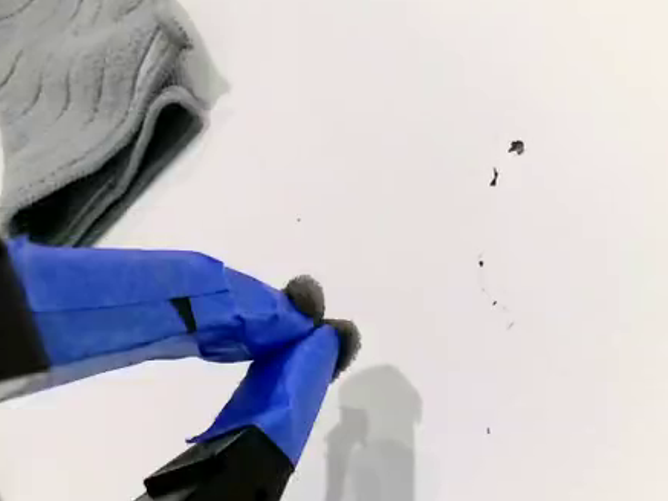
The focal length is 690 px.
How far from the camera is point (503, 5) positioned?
0.570ft

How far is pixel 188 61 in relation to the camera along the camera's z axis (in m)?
0.248

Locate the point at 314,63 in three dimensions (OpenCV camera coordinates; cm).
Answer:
(-0.6, -5.6, 20.9)

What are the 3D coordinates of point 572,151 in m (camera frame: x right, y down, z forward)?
(0.053, -0.022, 0.150)

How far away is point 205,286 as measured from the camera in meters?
0.103

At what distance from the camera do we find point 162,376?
204 mm

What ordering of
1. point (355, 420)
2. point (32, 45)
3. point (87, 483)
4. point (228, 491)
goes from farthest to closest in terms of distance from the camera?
point (32, 45) > point (87, 483) > point (355, 420) > point (228, 491)

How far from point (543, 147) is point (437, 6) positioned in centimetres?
5.7

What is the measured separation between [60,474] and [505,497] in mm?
145

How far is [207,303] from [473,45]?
0.358 ft

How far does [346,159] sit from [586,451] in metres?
0.098

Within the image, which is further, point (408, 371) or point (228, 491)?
point (408, 371)

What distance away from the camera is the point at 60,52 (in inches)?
10.91

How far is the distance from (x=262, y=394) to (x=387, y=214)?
7.5 centimetres

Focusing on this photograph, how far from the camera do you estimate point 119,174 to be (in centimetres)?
23.7

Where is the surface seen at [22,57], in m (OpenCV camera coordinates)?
(-0.129, -0.080, 0.299)

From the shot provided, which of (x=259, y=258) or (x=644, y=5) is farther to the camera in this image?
(x=259, y=258)

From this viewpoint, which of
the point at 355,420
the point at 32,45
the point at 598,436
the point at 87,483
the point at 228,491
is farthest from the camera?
the point at 32,45

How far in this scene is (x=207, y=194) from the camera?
0.219 metres

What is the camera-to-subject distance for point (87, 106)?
253 millimetres

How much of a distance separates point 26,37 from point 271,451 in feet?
0.862

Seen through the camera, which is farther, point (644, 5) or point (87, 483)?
point (87, 483)

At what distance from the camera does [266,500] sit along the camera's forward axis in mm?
96
